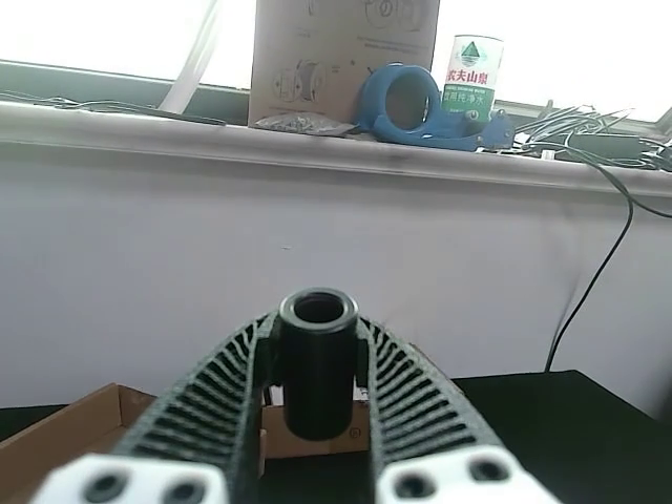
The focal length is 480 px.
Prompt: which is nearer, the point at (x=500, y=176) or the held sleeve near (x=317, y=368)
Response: the held sleeve near (x=317, y=368)

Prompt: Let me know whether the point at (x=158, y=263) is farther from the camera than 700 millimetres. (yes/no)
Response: no

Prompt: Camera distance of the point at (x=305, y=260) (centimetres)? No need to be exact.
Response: 51 centimetres

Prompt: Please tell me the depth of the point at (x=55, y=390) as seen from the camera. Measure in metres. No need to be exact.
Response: 0.46 metres

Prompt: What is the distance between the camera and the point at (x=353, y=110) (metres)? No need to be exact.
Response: 0.53 metres

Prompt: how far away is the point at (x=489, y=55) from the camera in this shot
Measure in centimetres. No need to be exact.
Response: 46 centimetres

